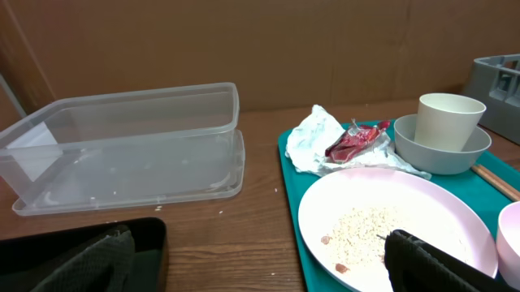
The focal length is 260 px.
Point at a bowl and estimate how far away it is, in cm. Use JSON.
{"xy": [437, 161], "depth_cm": 34.5}
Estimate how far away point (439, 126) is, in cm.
35.0
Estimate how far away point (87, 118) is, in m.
0.469
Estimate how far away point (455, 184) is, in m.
0.344
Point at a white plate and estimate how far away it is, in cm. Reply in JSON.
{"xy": [356, 186], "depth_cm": 33.7}
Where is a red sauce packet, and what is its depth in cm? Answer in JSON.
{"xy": [360, 136], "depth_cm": 41.3}
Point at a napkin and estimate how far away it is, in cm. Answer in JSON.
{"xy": [314, 135], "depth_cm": 43.4}
